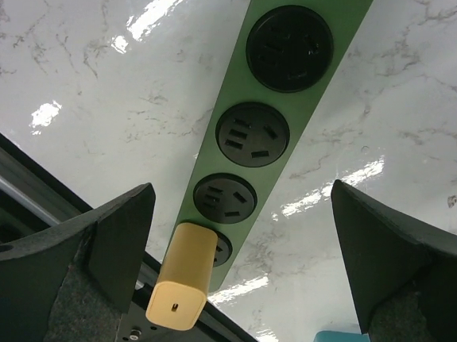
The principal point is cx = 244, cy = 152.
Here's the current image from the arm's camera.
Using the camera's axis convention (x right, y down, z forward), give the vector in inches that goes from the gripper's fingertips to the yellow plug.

(-1.3, 2.4, 0.5)

